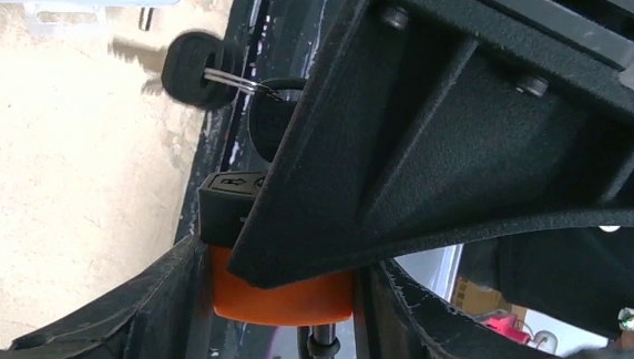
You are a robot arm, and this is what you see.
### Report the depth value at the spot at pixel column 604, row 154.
Around 9.7 cm

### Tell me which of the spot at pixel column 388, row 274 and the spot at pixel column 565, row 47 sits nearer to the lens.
The spot at pixel column 565, row 47

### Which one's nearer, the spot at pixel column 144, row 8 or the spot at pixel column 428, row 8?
The spot at pixel column 428, row 8

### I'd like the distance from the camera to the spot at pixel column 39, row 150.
Around 27.8 cm

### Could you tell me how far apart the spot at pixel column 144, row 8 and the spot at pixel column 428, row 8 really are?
Around 27.9 cm

